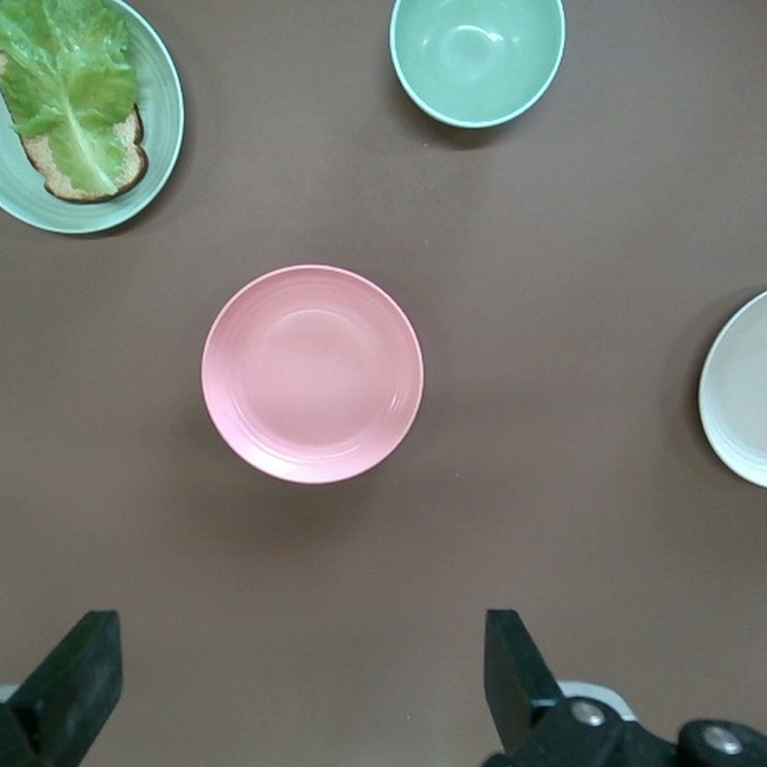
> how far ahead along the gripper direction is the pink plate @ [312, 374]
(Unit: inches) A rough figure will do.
16 inches.
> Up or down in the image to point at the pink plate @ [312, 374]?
Up.
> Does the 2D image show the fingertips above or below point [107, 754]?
Above.
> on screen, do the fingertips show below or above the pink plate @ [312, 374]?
Below.
